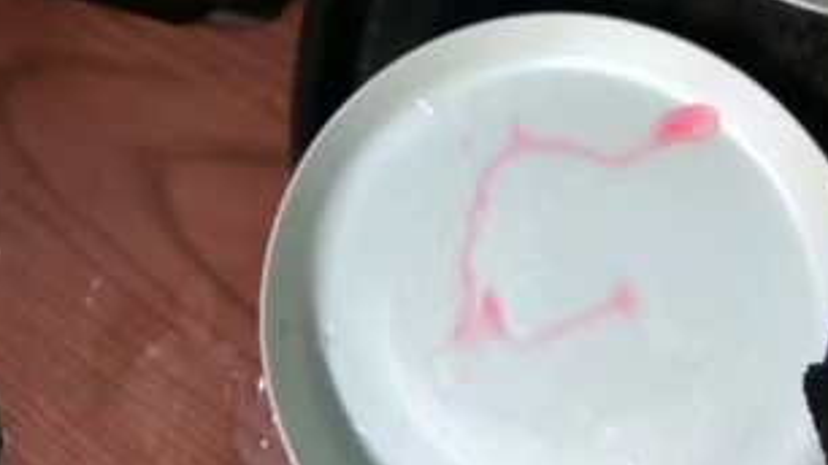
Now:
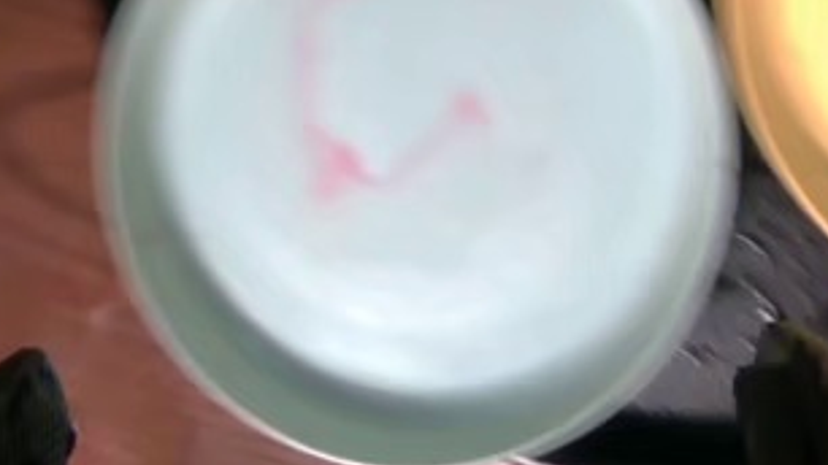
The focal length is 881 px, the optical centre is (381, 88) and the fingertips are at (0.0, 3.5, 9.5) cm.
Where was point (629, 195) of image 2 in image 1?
[763, 430]
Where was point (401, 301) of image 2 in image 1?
[508, 461]
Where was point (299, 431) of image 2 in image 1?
out of view
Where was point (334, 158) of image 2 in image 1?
[478, 304]
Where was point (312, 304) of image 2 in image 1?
[420, 437]
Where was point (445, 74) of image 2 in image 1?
[608, 260]
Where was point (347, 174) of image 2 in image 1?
[488, 323]
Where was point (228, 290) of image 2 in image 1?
[342, 398]
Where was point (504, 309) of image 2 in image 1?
out of view
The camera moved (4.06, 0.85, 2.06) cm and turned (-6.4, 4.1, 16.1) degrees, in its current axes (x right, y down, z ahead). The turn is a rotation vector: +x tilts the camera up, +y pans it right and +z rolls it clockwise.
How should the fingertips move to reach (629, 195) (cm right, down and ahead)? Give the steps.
In image 1: (763, 430)
Lens distortion: small
Without the rotation = (763, 430) rotated by (6.4, -4.1, -16.1) degrees = (742, 212)
Disparity in x = 742 - 629 = 113 px
Pixels from centre = 742 - 381 = 361 px
Depth = (focal length * move right - pixels from centre * move ahead) / disparity = (881 * 4.06 - 361 * 2.06) / 113 = (3576.86 - 743.66) / 113 = 2833.2 / 113 = 25.1 cm
Right of the camera = (x - centre x) * depth / focal length = (629 - 381) * 25.1 / 881 = 7.1 cm
Down from the camera = (y - centre y) * depth / focal length = (195 - 88) * 25.1 / 881 = 3.0 cm
From the fingertips = (right, down, depth) - fingertips = (7.1, 3.0, 25.1) - (0.0, 3.5, 9.5) = (7.1, -0.5, 15.6) cm
Would closing now pinch that exact spot? no
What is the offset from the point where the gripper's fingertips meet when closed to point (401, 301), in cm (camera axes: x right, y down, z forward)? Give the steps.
In image 1: (508, 461)
Lens distortion: small
Without the rotation = (508, 461) rotated by (6.4, -4.1, -16.1) degrees = (522, 309)
Disparity in x = 522 - 401 = 121 px
Pixels from centre = 522 - 381 = 141 px
Depth = (focal length * move right - pixels from centre * move ahead) / disparity = (881 * 4.06 - 141 * 2.06) / 121 = (3576.86 - 290.46) / 121 = 3286.4 / 121 = 27.2 cm
Right of the camera = (x - centre x) * depth / focal length = (401 - 381) * 27.2 / 881 = 0.6 cm
Down from the camera = (y - centre y) * depth / focal length = (301 - 88) * 27.2 / 881 = 6.6 cm
From the fingertips = (right, down, depth) - fingertips = (0.6, 6.6, 27.2) - (0.0, 3.5, 9.5) = (0.6, 3.1, 17.7) cm
Would closing now pinch that exact spot? no
